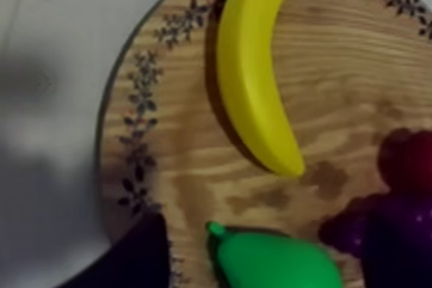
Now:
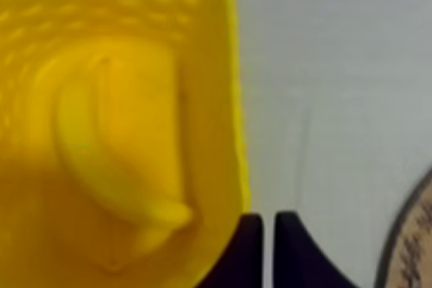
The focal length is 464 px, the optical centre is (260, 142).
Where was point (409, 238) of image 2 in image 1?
[143, 53]
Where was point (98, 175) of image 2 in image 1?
out of view
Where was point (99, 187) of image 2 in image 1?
out of view
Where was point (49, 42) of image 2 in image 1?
out of view
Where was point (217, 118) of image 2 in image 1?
out of view
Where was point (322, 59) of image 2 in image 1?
out of view
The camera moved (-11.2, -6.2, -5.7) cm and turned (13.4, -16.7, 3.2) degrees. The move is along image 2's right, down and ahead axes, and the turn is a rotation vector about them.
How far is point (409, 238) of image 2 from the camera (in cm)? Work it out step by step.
Same point in image 1: (143, 53)
Lens distortion: too large to triangulate
Depth ≈ 35.3 cm
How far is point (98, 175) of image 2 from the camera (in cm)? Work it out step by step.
Same point in image 1: out of view, so can't triangulate
Depth ≈ 33.7 cm
